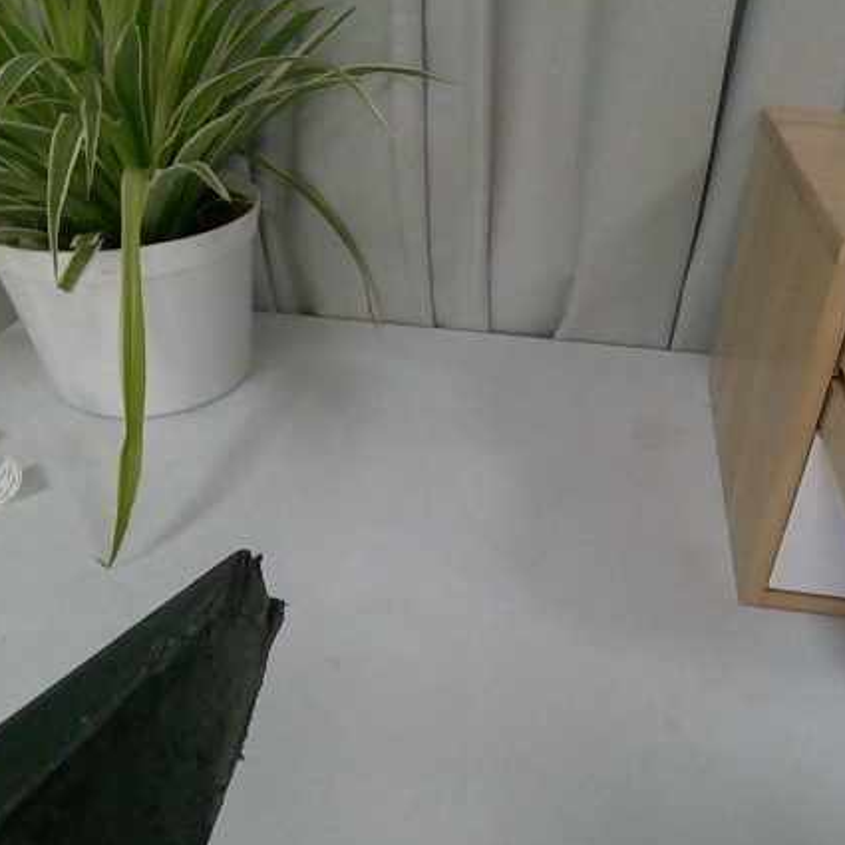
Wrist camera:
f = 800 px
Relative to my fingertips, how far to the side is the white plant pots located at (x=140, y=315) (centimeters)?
Left by 20.3 centimeters.

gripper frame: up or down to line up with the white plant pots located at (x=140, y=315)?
Down.

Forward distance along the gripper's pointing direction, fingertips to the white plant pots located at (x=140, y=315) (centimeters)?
About 30.5 centimeters.

